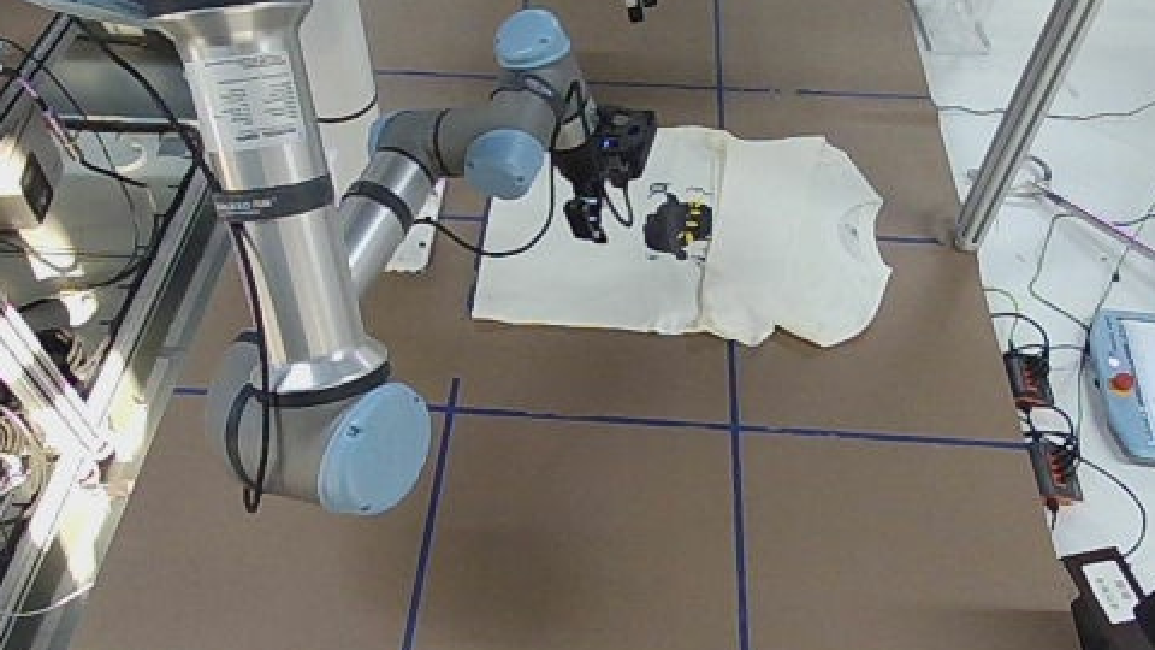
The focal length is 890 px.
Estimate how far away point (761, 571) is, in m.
1.110
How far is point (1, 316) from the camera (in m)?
1.759
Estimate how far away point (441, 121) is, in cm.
96.2
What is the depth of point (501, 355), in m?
1.307
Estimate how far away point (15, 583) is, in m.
1.886
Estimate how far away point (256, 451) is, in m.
0.769
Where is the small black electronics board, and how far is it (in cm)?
(1028, 371), 137.3 cm
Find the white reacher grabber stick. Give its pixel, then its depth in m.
(1033, 174), 1.709 m
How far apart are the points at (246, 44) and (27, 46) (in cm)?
157.9
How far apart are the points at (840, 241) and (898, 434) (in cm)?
38.1
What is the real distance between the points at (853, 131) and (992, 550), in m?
0.863
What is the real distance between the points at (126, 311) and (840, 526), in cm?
195.5
